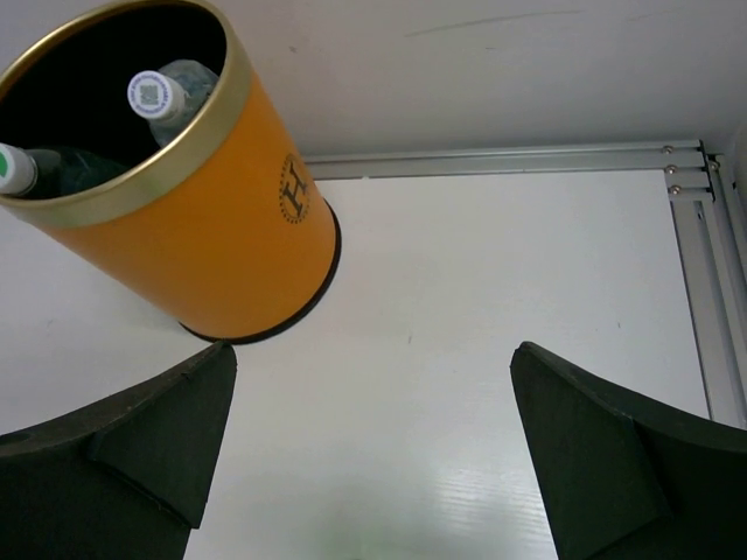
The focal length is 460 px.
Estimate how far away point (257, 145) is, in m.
0.360
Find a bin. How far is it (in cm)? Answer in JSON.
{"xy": [218, 228], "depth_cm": 36.5}
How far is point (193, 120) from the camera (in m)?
0.301
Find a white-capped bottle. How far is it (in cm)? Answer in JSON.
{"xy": [167, 96], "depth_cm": 28.6}
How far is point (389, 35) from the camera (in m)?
0.490
